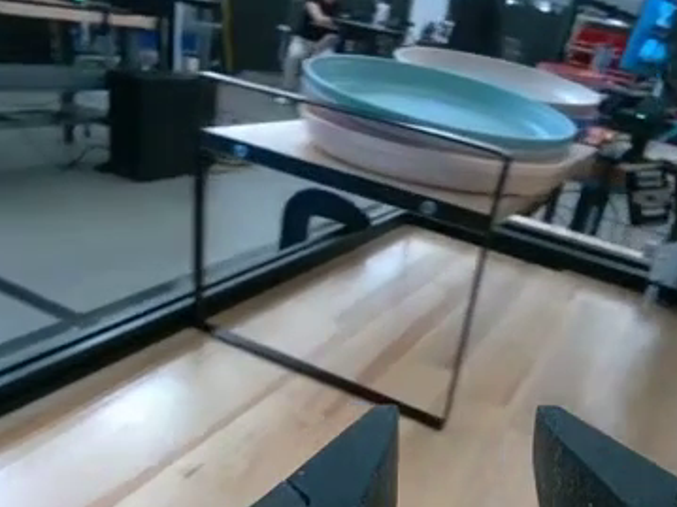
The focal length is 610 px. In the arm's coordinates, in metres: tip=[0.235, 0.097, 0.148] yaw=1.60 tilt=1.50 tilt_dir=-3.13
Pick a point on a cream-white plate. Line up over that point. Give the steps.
Cream-white plate: pixel (434, 157)
Where the gripper would land: below the picture
Error right in the picture: about -0.004 m
Error up in the picture: about 0.249 m
Picture right, in the arm's axes = (cos(yaw), sin(yaw)) = (cos(1.60), sin(1.60)) = (-0.029, 1.000)
Picture up, in the arm's axes = (-sin(yaw), cos(yaw)) = (-1.000, -0.029)
Move = error right * picture right + error up * picture up = -0.004 * (-0.029, 1.000) + 0.249 * (-1.000, -0.029) = (-0.249, -0.011) m
Target = tip + move = (0.235, 0.097) + (-0.249, -0.011) = (-0.014, 0.086) m
Distance to move = sqrt((-0.249)^2 + (-0.011)^2) = 0.249 m
Lined up before moving (within 0.02 m)? 0.249 >= 0.02, so no
